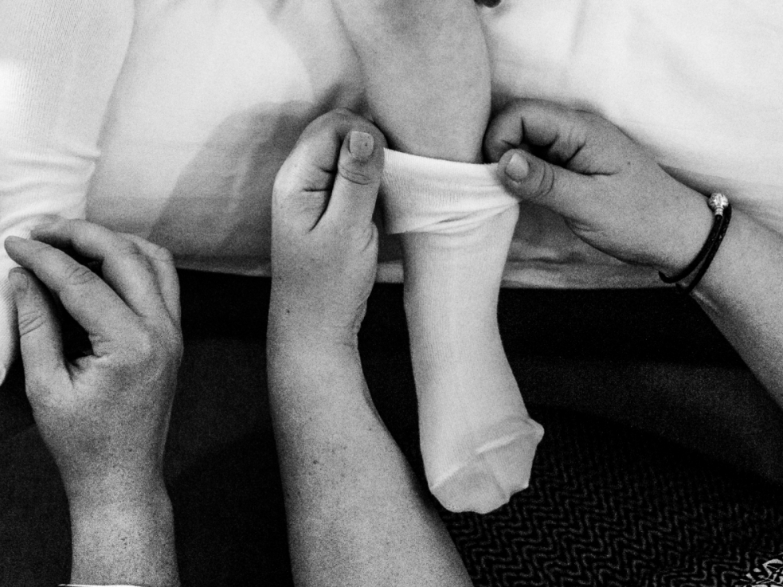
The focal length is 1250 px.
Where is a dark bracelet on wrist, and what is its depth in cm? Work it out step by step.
Pixel: (707, 249)
Edges: (682, 290), (727, 201)
Size in the image = sqrt((727 - 682)^2 + (290 - 201)^2) = 100 px
Real size ≈ 4.5 cm
Distance = focal length * real size / size in the image = 1250 * 4.5 / 100 = 56.2 cm
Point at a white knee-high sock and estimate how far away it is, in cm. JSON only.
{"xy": [34, 135], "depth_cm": 53.7}
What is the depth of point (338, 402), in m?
0.561
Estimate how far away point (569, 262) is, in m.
0.621
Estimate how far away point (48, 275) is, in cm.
51.0
